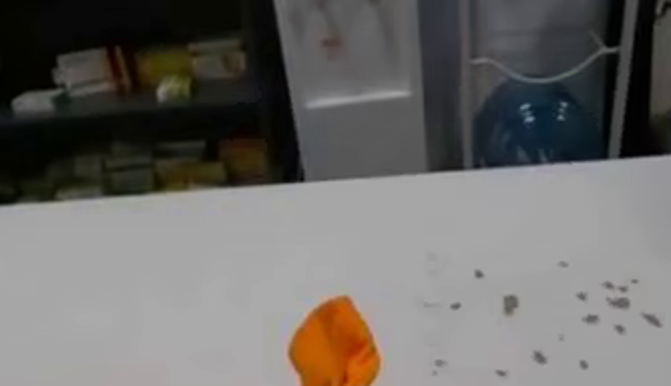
1. Is it the spot at <328, 59> or the spot at <244, 59> that's closer to the camera?
The spot at <328, 59>
2. Guess how far the spot at <157, 228> is from the lens. Answer in feet.
1.6 ft
3. closer to camera: the spot at <37, 196> or the spot at <623, 185>?
The spot at <623, 185>
4. The spot at <3, 141> is how far from the spot at <244, 59>? Answer in feet.
2.7 ft
5. Which is nearest the camera out of the spot at <3, 141> and the spot at <483, 87>?
The spot at <483, 87>
